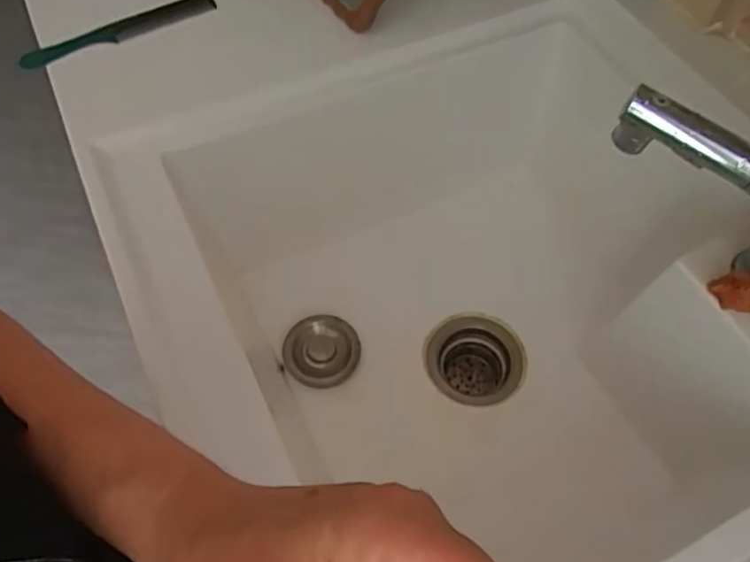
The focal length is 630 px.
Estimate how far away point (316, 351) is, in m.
0.693
